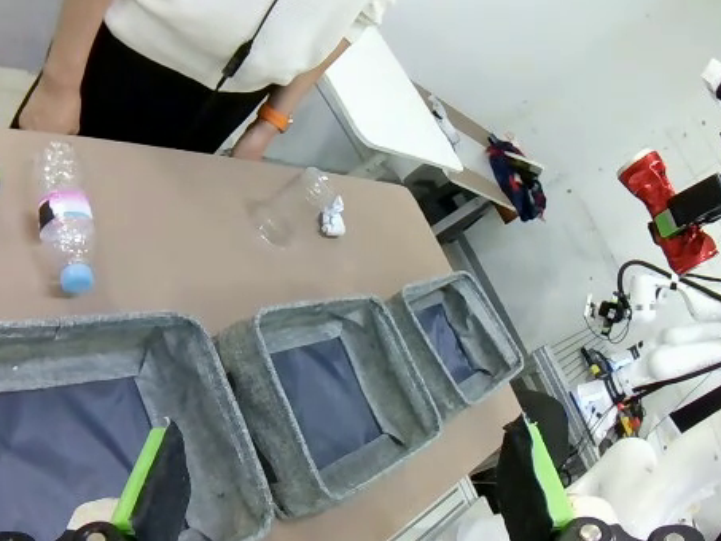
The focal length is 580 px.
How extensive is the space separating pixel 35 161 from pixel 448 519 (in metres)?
0.939

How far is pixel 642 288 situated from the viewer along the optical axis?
6.234ft

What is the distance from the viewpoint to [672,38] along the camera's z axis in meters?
3.112

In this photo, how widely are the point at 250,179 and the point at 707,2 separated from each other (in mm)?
3548

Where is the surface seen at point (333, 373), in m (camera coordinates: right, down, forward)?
(-0.036, 0.139, 0.776)

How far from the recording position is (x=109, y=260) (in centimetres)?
59.0

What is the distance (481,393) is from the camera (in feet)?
3.159

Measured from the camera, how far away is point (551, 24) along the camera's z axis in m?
2.963

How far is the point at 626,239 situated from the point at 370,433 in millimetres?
3128

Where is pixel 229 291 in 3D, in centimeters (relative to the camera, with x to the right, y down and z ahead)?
(-16.4, 2.7, 71.5)

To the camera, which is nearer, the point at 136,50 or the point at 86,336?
the point at 86,336

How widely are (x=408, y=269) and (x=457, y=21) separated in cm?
202.3

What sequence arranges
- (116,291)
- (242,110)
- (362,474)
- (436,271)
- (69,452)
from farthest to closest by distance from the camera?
(436,271) → (242,110) → (362,474) → (116,291) → (69,452)

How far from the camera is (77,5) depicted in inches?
24.57

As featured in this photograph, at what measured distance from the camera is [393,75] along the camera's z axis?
179.1cm

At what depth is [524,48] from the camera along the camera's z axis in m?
3.081

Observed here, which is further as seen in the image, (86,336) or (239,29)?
(239,29)

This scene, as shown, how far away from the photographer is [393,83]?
173.5cm

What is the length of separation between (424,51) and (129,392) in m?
2.653

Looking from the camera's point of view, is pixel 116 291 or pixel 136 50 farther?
pixel 136 50

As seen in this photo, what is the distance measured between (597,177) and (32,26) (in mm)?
3244

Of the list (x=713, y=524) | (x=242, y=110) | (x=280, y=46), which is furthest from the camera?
(x=713, y=524)

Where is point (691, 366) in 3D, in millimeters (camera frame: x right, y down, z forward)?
(1174, 328, 1793)
